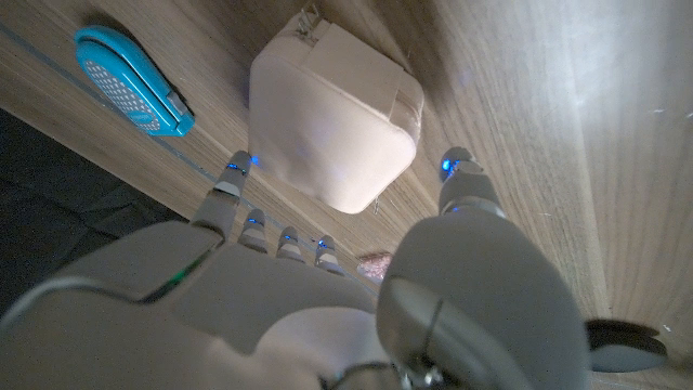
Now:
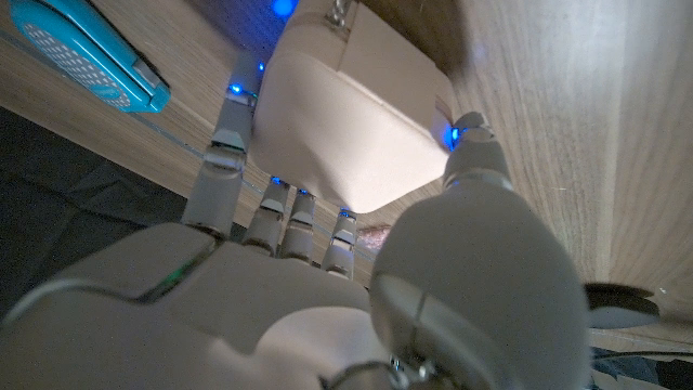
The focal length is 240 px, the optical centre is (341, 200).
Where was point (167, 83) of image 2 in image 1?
[193, 113]
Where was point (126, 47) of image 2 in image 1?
[163, 81]
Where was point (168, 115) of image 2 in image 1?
[189, 141]
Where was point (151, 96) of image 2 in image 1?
[178, 122]
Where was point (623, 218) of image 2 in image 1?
[609, 245]
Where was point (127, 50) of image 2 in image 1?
[164, 84]
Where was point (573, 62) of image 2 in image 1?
[536, 99]
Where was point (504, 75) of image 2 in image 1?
[481, 109]
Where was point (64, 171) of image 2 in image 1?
[82, 192]
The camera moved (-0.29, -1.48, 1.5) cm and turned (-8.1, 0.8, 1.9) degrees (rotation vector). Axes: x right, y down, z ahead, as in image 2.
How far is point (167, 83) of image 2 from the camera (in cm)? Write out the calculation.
Same point in image 1: (193, 113)
Lens distortion: small, but non-square pixels can throw off triangulation
Depth by eye ~ 20.9 cm
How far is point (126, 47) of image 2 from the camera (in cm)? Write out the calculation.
Same point in image 1: (163, 81)
Lens distortion: small, but non-square pixels can throw off triangulation
Depth by eye ~ 17.7 cm
